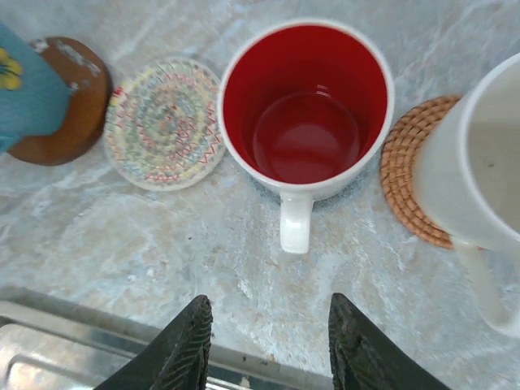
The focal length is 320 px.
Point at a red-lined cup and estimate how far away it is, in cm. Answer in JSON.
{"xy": [305, 95], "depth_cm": 22.2}
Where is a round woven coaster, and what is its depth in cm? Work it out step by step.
Location: (163, 144)
Edge pixels: (156, 62), (168, 190)
Size in pixels = sqrt((168 - 156)^2 + (190 - 62)^2) = 129 px
Physical size ≈ 10.4 cm
Depth = focal length * physical size / size in pixels = 320 * 10.4 / 129 = 25.8 cm
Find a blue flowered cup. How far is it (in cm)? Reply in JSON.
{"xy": [35, 95], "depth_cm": 21.5}
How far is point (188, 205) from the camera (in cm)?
24.4
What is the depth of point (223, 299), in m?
0.232
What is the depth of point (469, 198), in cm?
12.0
